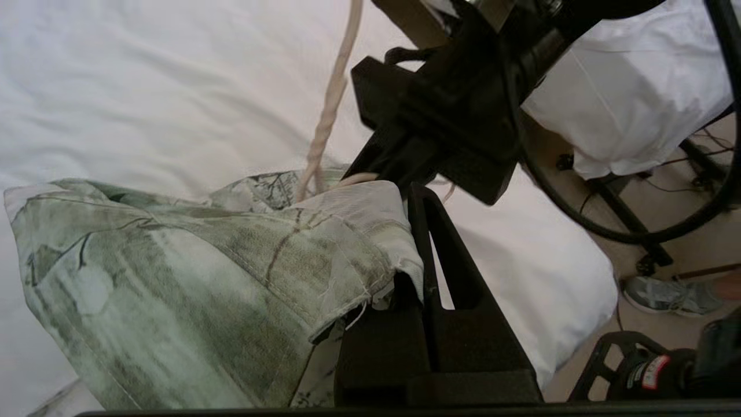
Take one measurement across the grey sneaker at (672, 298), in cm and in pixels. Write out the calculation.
True size: about 10.0 cm
Edge pixels: (671, 311), (674, 280)
Size in the image = sqrt((674 - 671)^2 + (311 - 280)^2) = 31 px
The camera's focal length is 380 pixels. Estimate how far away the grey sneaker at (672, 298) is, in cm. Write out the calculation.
Depth = focal length * true size / size in the image = 380 * 10.0 / 31 = 122.6 cm
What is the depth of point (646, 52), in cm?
79.6
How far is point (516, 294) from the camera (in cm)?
43.7
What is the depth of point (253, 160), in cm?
41.3
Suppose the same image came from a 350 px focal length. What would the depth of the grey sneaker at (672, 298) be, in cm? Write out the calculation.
Depth = focal length * true size / size in the image = 350 * 10.0 / 31 = 112.9 cm
